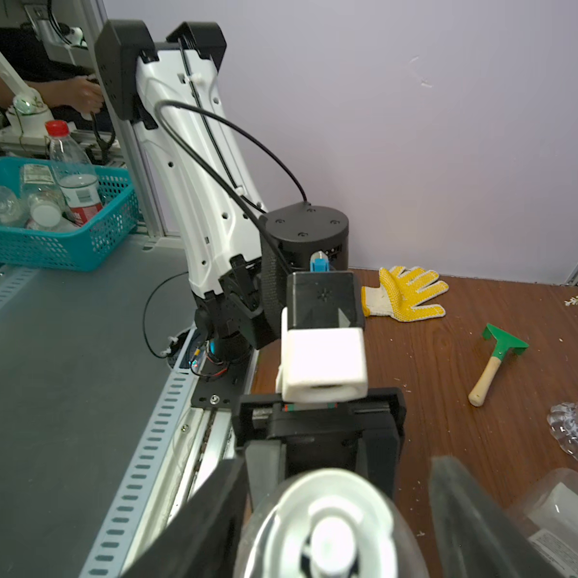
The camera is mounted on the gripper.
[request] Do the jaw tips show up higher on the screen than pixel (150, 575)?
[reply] Yes.
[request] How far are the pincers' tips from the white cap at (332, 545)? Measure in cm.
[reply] That's about 2.6 cm.
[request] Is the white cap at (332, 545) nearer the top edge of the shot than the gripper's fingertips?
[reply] No.
